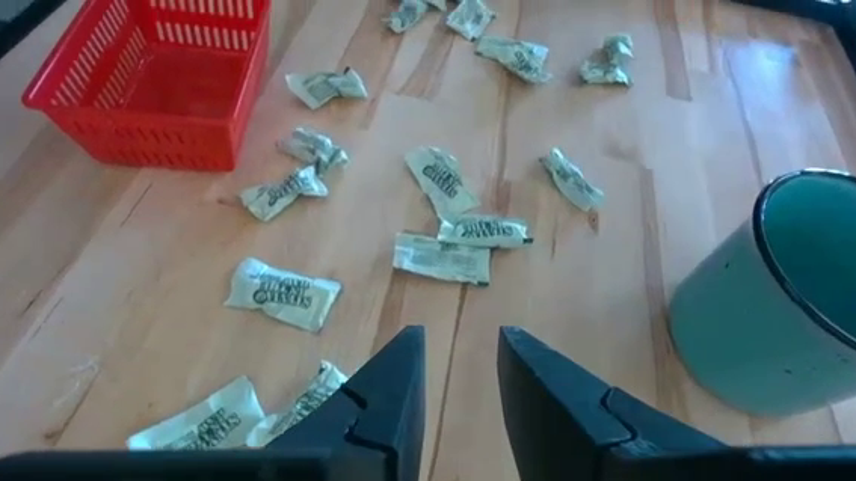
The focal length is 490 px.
- teleop here, will the whitish packet at (293, 296) fit between the pads at 0.06 metres open? Return a boolean.
- true
- Who's farther from the camera here, the teal cup at (788, 311) or the whitish packet at (293, 296)? Tell me briefly.
- The whitish packet is farther.
- What's the depth to the red bin at (145, 85)? Tell me briefly.
- About 0.359 metres from the camera.
- So how long's the whitish packet at (293, 296)? Tell me briefly.
- I'd guess 0.060 metres.
- How long would a straight line from the red bin at (145, 85) to the whitish packet at (293, 296) be? Tell me briefly.
- I'd say 0.214 metres.
